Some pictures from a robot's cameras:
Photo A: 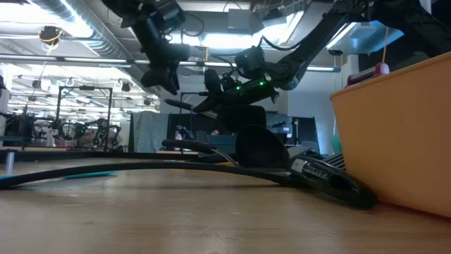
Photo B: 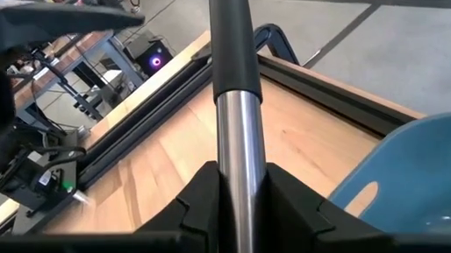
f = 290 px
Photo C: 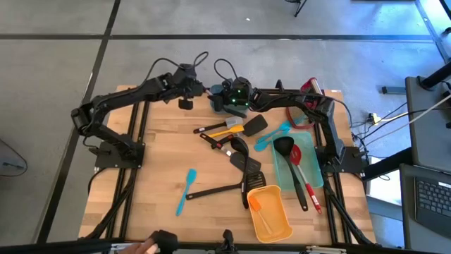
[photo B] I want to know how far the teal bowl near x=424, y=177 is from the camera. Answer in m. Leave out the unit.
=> 0.153
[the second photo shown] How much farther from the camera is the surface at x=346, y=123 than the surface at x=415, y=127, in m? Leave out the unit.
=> 0.123
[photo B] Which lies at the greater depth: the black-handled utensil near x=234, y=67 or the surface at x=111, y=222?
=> surface at x=111, y=222
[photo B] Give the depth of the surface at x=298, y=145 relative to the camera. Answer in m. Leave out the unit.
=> 0.278
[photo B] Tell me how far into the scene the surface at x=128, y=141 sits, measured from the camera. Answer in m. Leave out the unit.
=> 0.433
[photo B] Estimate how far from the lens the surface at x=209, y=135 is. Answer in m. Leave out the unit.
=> 0.359
